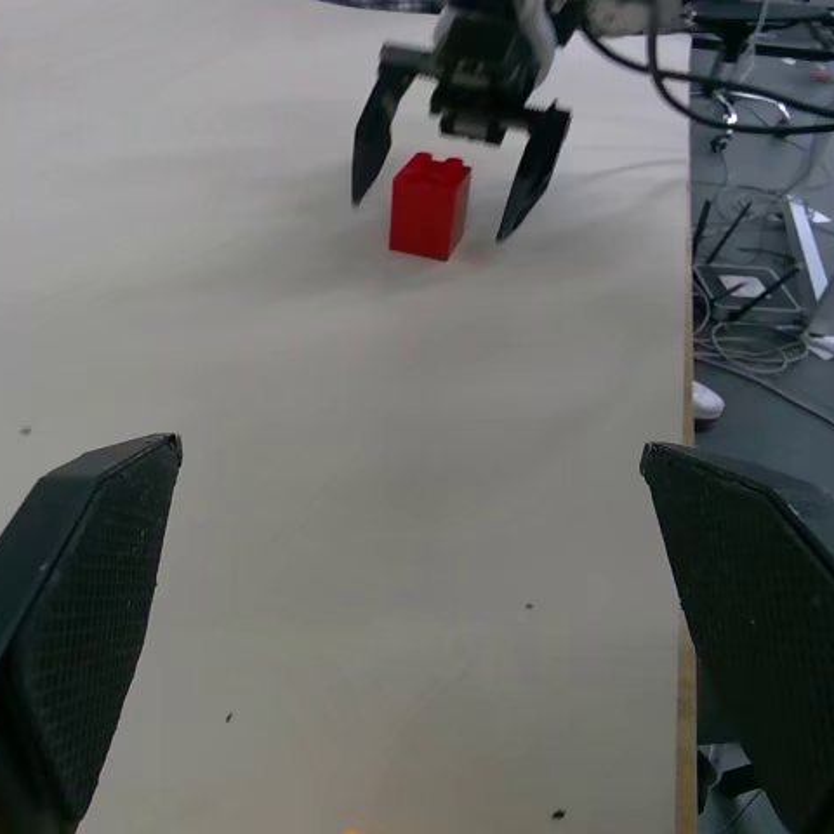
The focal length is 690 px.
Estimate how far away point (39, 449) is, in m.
0.236
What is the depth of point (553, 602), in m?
0.186
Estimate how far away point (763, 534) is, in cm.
7.4
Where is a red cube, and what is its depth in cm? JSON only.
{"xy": [428, 190], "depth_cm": 32.2}
